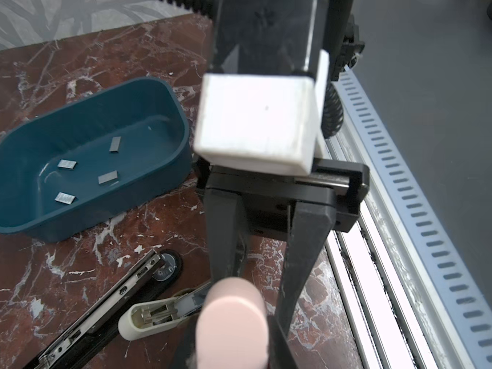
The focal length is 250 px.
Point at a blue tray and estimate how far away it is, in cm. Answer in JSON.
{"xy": [135, 110], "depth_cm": 38.3}
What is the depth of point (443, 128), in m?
0.338
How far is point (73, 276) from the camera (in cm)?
29.2
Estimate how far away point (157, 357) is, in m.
0.244
